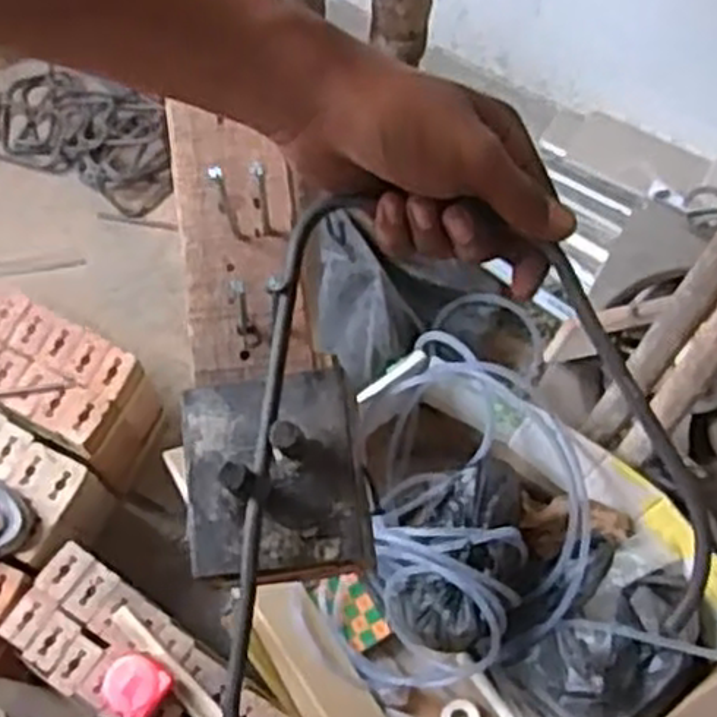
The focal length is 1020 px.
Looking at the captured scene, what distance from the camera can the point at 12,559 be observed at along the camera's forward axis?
1.166 meters

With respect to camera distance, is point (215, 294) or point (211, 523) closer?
point (211, 523)

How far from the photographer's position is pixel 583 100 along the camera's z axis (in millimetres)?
1522

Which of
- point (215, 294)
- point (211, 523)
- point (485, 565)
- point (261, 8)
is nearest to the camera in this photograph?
point (261, 8)

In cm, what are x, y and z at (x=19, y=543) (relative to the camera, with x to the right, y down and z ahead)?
(-39.1, 21.5, 116.5)

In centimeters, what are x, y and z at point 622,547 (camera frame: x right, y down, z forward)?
(32.7, 23.4, 123.5)

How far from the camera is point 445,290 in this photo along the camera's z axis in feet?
4.590

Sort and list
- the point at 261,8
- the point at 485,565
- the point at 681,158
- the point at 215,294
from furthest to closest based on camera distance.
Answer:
the point at 681,158, the point at 485,565, the point at 215,294, the point at 261,8

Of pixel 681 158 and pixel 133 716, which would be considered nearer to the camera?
pixel 133 716

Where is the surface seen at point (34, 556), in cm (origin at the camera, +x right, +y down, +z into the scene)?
(-37.7, 23.1, 117.1)

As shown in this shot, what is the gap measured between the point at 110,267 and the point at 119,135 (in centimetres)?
19.7

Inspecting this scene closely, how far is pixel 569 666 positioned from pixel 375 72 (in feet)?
3.086

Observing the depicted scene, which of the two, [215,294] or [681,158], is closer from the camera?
[215,294]

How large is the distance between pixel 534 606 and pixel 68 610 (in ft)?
1.869

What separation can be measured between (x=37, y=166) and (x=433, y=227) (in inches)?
50.54

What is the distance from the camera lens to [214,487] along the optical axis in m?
0.469

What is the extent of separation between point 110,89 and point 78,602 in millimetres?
823

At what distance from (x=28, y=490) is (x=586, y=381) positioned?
73.1cm

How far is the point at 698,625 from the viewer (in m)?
1.218

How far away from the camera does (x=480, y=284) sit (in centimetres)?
145.6

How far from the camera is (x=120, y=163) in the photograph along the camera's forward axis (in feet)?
5.145

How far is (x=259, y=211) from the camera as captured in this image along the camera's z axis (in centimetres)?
52.4

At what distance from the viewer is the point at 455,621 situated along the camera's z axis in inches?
45.45
